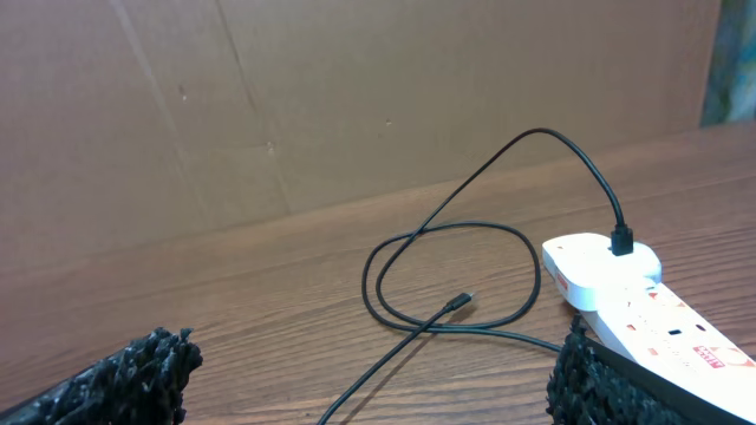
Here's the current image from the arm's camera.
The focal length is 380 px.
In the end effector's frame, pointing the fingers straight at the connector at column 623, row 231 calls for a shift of 18.2 centimetres right and 6.0 centimetres down.
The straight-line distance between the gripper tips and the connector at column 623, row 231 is 26.2 centimetres.
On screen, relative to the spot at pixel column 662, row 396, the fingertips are higher.
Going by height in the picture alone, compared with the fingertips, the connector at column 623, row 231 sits higher.
